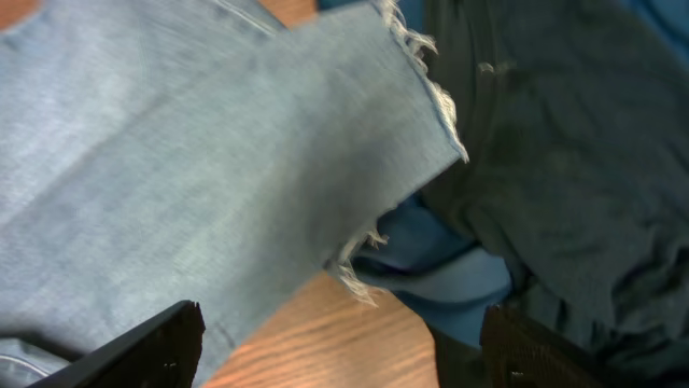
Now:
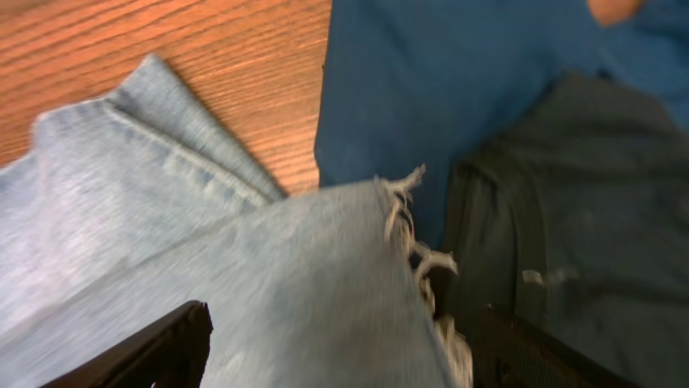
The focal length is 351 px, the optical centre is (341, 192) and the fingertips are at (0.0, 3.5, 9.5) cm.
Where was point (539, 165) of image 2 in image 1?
out of view
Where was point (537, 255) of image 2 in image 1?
[489, 53]
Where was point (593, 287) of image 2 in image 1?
[527, 72]
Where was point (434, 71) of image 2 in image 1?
out of view
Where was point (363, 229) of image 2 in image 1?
[365, 30]
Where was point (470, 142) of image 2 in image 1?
out of view
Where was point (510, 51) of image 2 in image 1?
out of view
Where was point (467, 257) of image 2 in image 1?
[441, 50]
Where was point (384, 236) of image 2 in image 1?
[383, 30]
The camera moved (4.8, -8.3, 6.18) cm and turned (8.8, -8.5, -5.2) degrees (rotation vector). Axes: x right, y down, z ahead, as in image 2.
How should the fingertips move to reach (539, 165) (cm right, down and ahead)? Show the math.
Match in image 1: out of view, so can't triangulate
Depth by eye ~ 16.6 cm
Right of the camera = (x - centre x) * depth / focal length = (539 - 341) * 16.6 / 351 = 9.4 cm
Down from the camera = (y - centre y) * depth / focal length = (165 - 192) * 16.6 / 351 = -1.3 cm
Offset = (right, down, depth) - fingertips = (9.4, -1.3, 16.6) - (0.0, 3.5, 9.5) = (9.4, -4.8, 7.1) cm
Between the fingers? no
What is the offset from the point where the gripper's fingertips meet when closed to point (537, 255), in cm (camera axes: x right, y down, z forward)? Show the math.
Match in image 1: (489, 53)
Lens distortion: small
Corrected for the turn = (489, 53) rotated by (-8.8, 8.5, 5.2) degrees = (556, 120)
Disparity in y = 120 - 255 = -135 px
Pixels from centre = 120 - 192 = -72 px
Depth = (focal length * move down - pixels from centre * move ahead) / disparity = (351 * (-8.3) - (-72) * 6.18) / (-135) = (-2913.3 - (-444.96)) / (-135) = -2468.34 / (-135) = 18.3 cm
Right of the camera = (x - centre x) * depth / focal length = (537 - 341) * 18.3 / 351 = 10.2 cm
Down from the camera = (y - centre y) * depth / focal length = (255 - 192) * 18.3 / 351 = 3.3 cm
Offset = (right, down, depth) - fingertips = (10.2, 3.3, 18.3) - (0.0, 3.5, 9.5) = (10.2, -0.2, 8.8) cm
Between the fingers? no
